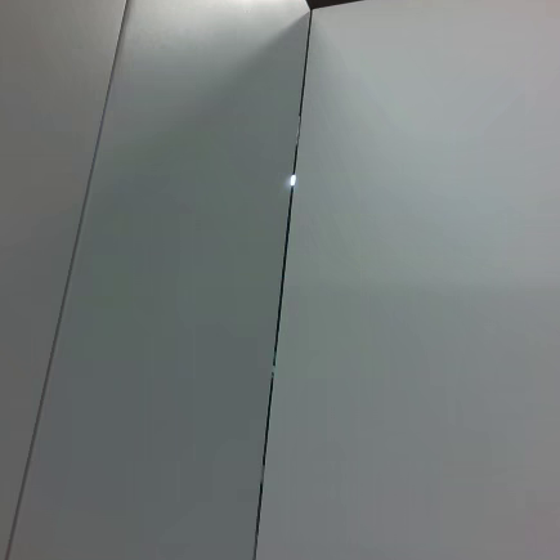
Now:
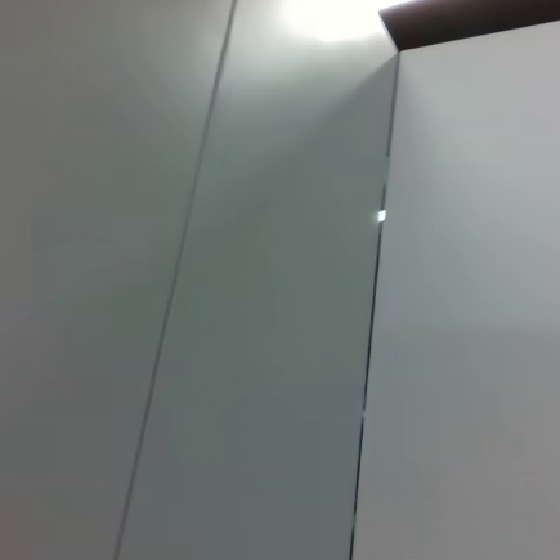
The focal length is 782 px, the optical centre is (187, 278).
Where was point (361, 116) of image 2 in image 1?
[273, 74]
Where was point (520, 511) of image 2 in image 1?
[420, 464]
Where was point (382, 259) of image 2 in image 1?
[293, 219]
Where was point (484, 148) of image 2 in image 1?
[392, 109]
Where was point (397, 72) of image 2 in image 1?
[309, 31]
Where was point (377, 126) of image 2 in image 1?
[289, 85]
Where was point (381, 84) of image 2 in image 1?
[293, 43]
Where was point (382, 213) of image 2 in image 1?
[293, 177]
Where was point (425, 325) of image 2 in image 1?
[333, 284]
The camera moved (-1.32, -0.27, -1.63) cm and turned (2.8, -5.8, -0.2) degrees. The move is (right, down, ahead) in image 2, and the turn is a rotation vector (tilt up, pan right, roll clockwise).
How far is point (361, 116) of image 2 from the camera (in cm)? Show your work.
Match in image 1: (273, 74)
Lens distortion: small
With the camera's turn undone = (273, 74) rotated by (-2.8, 5.8, 0.2) degrees = (353, 112)
Shift in x = 353 - 361 = -8 px, too small to triangulate
Depth ~ 101.2 cm
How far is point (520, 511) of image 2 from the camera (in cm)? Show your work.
Match in image 1: (420, 464)
Lens distortion: small
With the camera's turn undone = (420, 464) rotated by (-2.8, 5.8, 0.2) degrees = (512, 514)
Shift in x = 512 - 520 = -8 px, too small to triangulate
Depth ~ 82.8 cm
